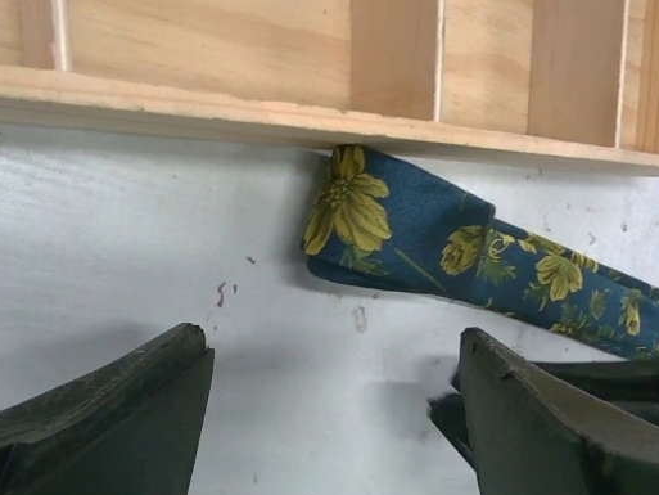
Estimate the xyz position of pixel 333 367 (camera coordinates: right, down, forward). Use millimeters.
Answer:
(2, 49, 224)

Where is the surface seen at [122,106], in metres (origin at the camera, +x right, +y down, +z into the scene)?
(-0.045, -0.031, 0.125)

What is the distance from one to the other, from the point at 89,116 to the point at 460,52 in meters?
0.166

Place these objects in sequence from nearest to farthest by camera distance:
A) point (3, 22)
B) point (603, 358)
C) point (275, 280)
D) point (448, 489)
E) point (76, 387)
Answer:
point (76, 387)
point (3, 22)
point (275, 280)
point (448, 489)
point (603, 358)

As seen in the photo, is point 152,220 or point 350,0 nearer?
point 152,220

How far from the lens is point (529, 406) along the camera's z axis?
0.088m

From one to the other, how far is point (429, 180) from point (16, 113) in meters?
0.118

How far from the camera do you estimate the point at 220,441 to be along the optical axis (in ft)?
0.653

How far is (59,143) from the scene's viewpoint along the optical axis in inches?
6.44

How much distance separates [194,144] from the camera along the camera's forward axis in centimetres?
18.6

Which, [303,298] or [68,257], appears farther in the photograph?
[303,298]

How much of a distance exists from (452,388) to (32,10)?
0.221m

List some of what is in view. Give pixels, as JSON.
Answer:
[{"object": "wooden tray", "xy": [194, 86]}]

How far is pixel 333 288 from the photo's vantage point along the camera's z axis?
22.1cm

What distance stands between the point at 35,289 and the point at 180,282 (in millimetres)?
43

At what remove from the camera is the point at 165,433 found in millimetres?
115

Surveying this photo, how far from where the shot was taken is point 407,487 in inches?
10.01

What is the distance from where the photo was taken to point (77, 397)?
3.64 inches
